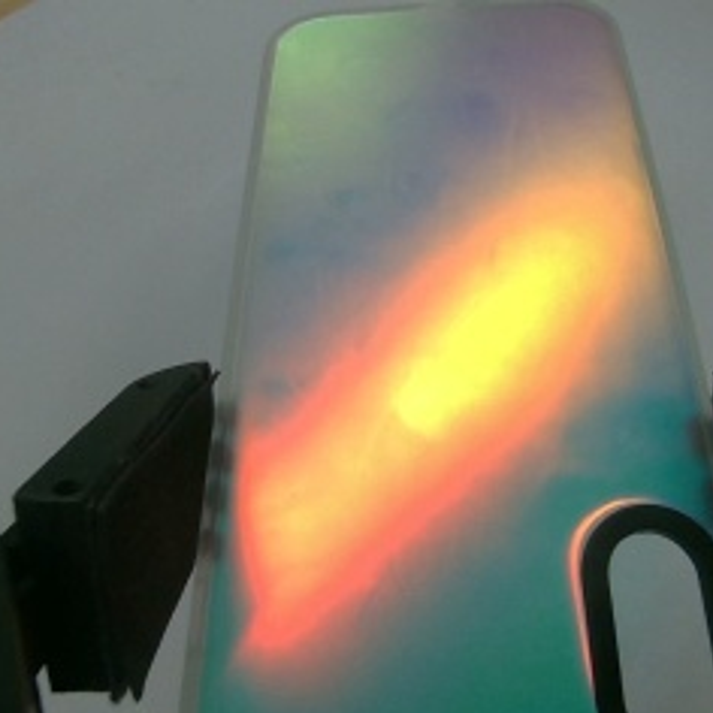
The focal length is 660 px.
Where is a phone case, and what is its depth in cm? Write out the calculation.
Location: (466, 433)
Edges: (231, 364), (696, 364)
Size in the image = 696 - 231 = 465 px
Physical size ≈ 6.2 cm
Depth = focal length * physical size / size in the image = 660 * 6.2 / 465 = 8.8 cm
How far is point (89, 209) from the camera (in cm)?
24.2
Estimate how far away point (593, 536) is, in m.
0.077
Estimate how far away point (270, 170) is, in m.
0.107
